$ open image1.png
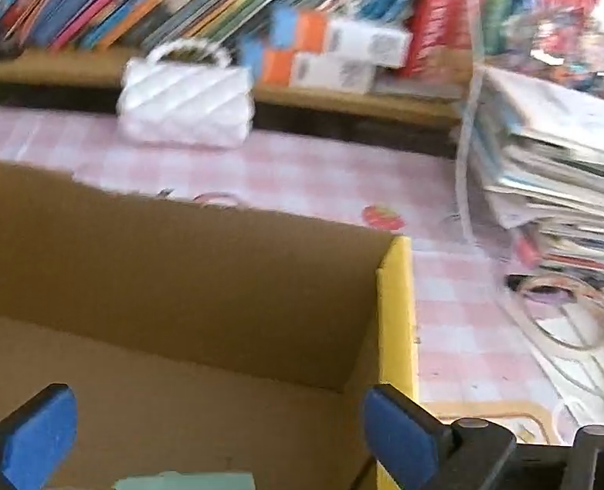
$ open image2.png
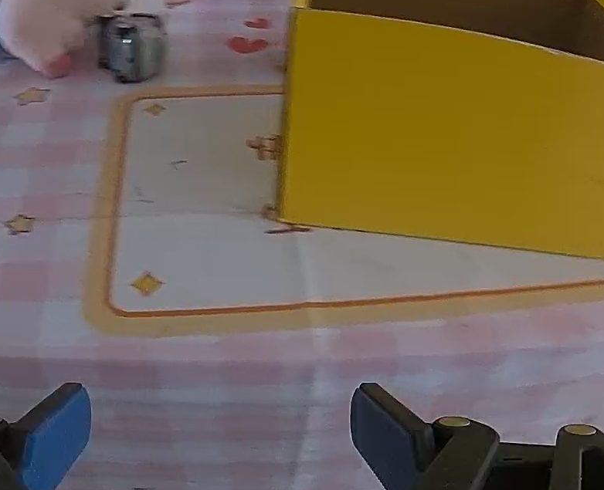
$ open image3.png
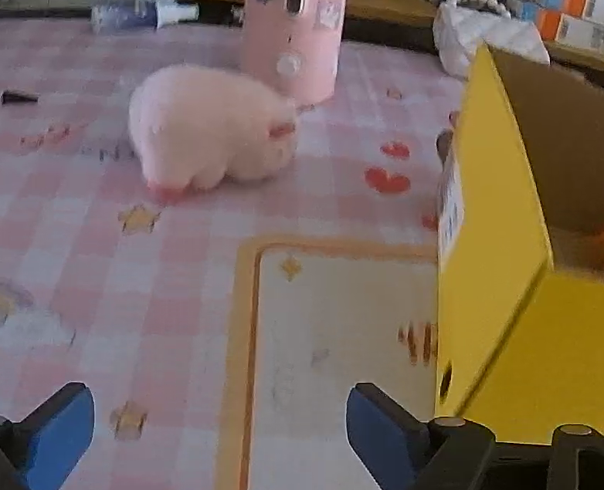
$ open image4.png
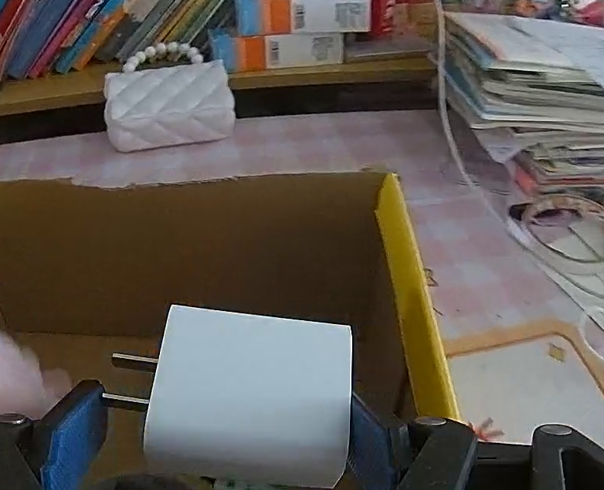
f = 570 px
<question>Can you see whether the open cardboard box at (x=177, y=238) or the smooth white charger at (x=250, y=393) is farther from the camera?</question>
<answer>the open cardboard box</answer>
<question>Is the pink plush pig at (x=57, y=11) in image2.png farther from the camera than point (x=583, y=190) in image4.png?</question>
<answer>no</answer>
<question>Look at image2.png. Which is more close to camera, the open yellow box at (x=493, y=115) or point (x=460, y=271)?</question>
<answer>the open yellow box at (x=493, y=115)</answer>
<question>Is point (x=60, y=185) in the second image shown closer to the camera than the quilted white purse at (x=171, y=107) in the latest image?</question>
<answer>yes</answer>
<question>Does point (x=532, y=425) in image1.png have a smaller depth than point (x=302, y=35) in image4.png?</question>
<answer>yes</answer>
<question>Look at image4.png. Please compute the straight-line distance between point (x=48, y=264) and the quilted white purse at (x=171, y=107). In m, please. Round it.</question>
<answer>approximately 0.26 m</answer>
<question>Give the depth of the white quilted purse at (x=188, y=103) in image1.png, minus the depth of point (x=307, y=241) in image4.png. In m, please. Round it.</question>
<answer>0.21 m</answer>
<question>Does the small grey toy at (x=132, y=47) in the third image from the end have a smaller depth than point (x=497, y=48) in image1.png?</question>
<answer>yes</answer>
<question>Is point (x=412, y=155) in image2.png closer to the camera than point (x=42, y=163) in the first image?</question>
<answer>yes</answer>
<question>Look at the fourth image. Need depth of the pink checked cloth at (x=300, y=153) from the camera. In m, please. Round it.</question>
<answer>approximately 0.54 m</answer>
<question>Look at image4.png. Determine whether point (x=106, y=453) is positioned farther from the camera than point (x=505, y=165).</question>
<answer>no</answer>
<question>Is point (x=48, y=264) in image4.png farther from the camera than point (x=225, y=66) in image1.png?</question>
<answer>no</answer>
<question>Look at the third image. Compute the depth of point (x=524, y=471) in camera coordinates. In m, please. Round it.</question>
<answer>approximately 0.09 m</answer>
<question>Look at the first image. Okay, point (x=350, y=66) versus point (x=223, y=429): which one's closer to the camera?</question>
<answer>point (x=223, y=429)</answer>
